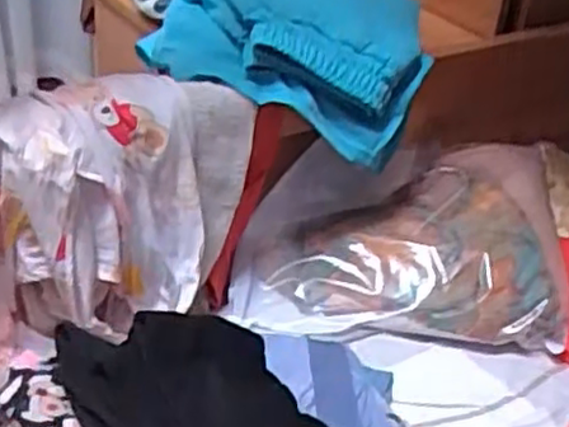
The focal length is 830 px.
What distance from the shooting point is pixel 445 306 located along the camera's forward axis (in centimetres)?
83.8

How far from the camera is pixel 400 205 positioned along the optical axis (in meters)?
0.911

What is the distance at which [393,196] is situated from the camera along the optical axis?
0.909 meters

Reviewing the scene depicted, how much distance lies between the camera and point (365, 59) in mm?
789

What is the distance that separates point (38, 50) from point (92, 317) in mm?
2029

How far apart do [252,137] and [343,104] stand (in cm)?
9.5

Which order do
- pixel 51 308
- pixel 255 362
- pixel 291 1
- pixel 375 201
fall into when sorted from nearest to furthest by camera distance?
pixel 255 362 → pixel 51 308 → pixel 291 1 → pixel 375 201

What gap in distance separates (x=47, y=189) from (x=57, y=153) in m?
0.031

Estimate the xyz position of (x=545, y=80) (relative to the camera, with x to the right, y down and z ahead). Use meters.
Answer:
(0.303, -0.154, 0.963)

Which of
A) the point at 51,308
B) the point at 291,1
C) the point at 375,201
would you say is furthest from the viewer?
the point at 375,201

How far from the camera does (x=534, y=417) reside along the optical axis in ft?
2.577

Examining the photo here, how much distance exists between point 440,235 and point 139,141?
344 mm

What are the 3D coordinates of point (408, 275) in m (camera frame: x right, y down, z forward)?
(0.127, 0.063, 0.851)

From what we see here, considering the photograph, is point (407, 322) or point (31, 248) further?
point (407, 322)

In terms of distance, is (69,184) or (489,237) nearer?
(69,184)

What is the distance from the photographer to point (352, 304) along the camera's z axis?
858mm

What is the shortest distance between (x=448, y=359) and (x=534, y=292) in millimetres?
109

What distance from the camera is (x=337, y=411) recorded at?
720mm

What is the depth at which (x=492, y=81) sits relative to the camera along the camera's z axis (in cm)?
92.6

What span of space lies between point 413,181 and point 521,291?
17.0cm

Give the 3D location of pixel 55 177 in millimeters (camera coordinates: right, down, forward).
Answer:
(-185, -29, 679)

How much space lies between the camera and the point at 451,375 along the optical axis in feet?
2.686

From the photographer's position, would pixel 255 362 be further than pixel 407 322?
No
